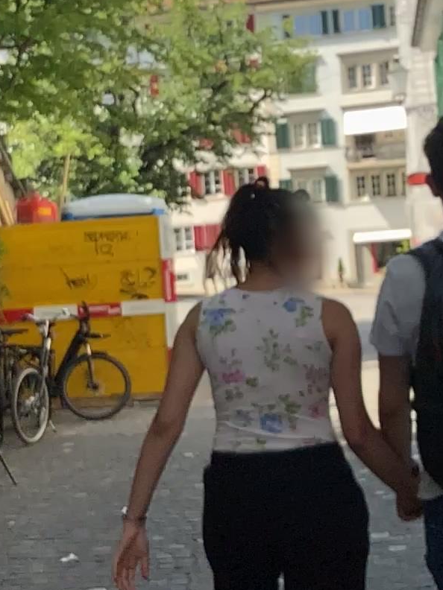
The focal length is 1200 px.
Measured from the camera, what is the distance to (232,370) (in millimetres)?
2775

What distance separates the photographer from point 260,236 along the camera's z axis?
111 inches

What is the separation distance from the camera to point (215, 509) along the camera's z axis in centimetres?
285

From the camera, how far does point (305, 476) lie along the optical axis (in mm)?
2780

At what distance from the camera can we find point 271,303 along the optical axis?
2.81 metres

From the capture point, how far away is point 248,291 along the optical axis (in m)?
2.84
